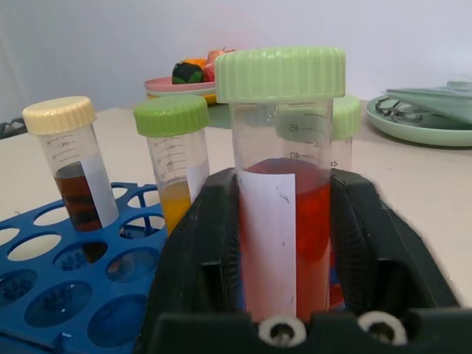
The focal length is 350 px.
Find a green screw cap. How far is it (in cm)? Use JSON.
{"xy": [170, 115], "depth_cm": 14.8}
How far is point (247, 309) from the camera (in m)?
0.10
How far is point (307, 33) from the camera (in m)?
0.58
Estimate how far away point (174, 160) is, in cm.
15.6
